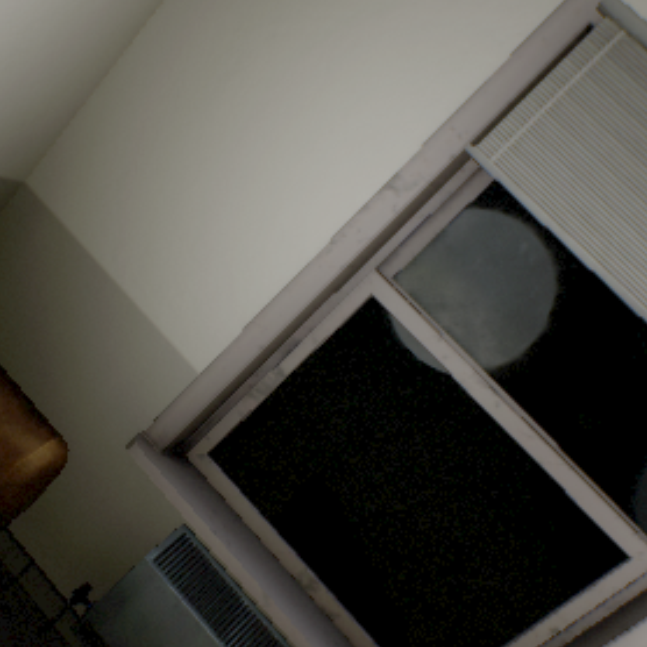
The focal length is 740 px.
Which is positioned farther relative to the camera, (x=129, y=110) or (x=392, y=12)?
(x=129, y=110)

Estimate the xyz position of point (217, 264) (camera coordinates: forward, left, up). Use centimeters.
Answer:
(223, 33, 17)

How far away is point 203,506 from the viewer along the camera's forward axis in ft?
7.31

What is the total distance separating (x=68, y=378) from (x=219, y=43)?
3.69 ft

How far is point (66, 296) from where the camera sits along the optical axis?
2.33m

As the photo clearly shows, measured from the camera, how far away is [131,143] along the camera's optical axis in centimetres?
226

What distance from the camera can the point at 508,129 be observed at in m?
2.02

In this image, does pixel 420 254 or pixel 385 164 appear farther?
pixel 420 254

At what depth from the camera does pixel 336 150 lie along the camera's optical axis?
2146 mm

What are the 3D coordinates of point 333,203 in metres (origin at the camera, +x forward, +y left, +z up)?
(2.15, -0.01, 0.33)

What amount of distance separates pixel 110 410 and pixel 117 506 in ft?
1.04

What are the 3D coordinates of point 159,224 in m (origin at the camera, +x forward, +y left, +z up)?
(2.26, 0.51, 0.30)

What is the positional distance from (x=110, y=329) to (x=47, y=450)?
2.97ft

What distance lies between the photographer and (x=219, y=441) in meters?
2.36

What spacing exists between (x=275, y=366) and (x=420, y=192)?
663mm

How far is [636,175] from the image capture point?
197 centimetres

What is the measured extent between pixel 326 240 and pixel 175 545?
1.03 metres

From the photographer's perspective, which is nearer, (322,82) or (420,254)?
(322,82)

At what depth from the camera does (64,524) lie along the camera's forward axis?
2.36 meters

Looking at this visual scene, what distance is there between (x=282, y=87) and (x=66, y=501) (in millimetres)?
1470

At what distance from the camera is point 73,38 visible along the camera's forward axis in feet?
6.63
